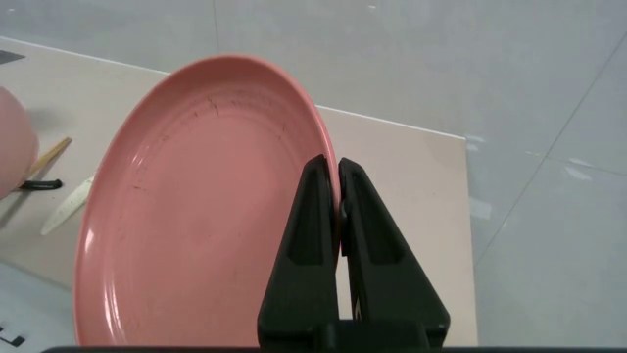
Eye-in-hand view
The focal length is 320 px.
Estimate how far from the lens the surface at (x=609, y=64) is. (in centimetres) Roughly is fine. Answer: 53 centimetres
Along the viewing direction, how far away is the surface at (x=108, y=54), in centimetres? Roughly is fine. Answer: 91 centimetres
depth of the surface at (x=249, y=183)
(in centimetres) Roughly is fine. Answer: 15 centimetres
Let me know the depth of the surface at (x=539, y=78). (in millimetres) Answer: 583 millimetres
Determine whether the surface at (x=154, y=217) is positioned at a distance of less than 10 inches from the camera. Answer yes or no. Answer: yes
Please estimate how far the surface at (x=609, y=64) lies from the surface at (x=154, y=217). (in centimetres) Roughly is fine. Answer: 73 centimetres
